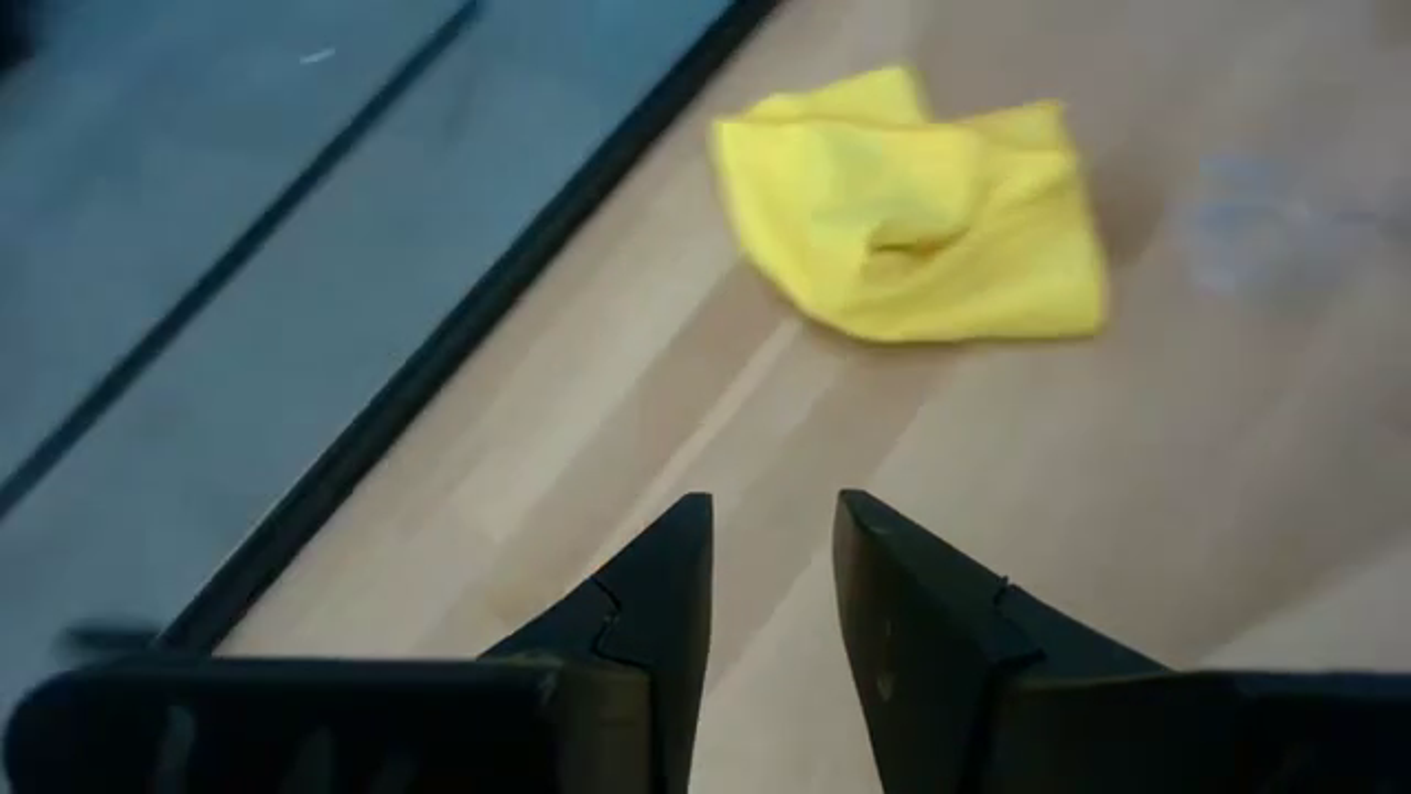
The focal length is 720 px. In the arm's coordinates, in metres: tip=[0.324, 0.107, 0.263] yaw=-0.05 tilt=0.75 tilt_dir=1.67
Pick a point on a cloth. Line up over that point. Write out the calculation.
Cloth: at (916, 204)
Going straight down, the gripper lands at: (813, 644)
Offset right in the image ≈ 0.072 m
Offset up in the image ≈ 0.232 m
Image right, in the arm's axes = (cos(yaw), sin(yaw)) = (cos(-0.05), sin(-0.05)) = (0.999, -0.050)
Image up, in the arm's axes = (-sin(yaw), cos(yaw)) = (0.050, 0.999)
Move = offset right × image right + offset up × image up = 0.072 × (0.999, -0.050) + 0.232 × (0.050, 0.999) = (0.084, 0.228) m
New position = tip + move = (0.324, 0.107) + (0.084, 0.228) = (0.408, 0.335) m
Distance to move = √(0.084² + 0.228²) = 0.243 m
Lined up to begin with (within 0.02 m)? 0.243 ≥ 0.02, so no
